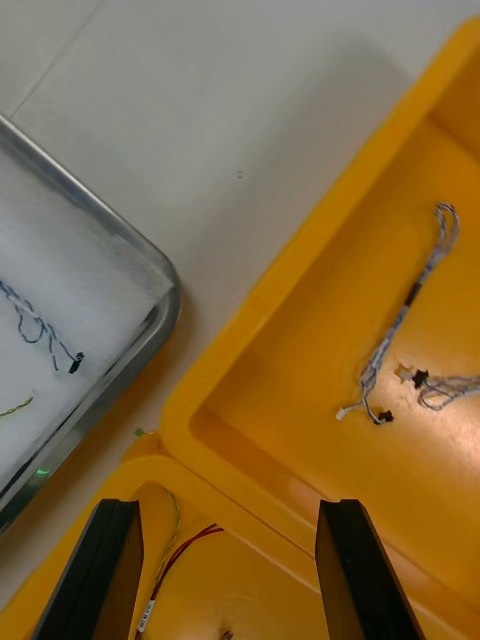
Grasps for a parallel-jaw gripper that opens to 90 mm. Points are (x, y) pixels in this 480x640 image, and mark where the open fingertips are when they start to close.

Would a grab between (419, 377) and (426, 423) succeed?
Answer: No

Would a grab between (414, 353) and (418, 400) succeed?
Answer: Yes

